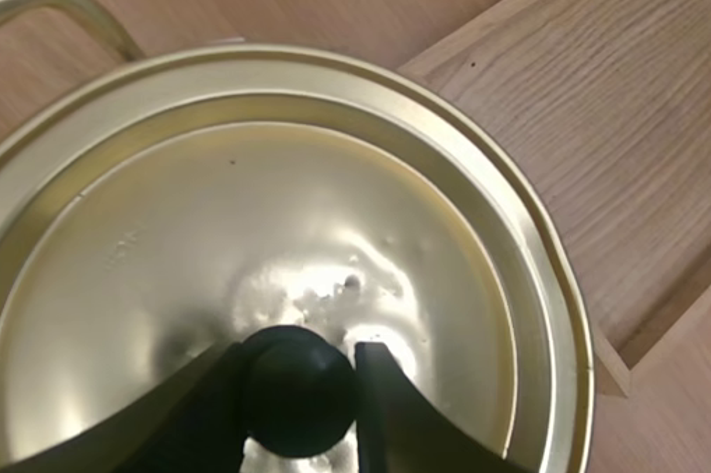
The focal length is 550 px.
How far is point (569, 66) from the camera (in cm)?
24.8
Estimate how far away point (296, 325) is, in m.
0.131
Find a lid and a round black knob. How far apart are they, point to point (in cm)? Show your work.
Lid: at (213, 194), depth ≈ 13.7 cm
Round black knob: at (299, 396), depth ≈ 11.4 cm
Difference across the image ≈ 5.0 cm
Depth difference = 13.7 − 11.4 = 2.3 cm
Straight-line distance = √(difference across the image² + depth difference²) = √(5.0² + 2.3²) = 5.5 cm
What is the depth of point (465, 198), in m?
0.155
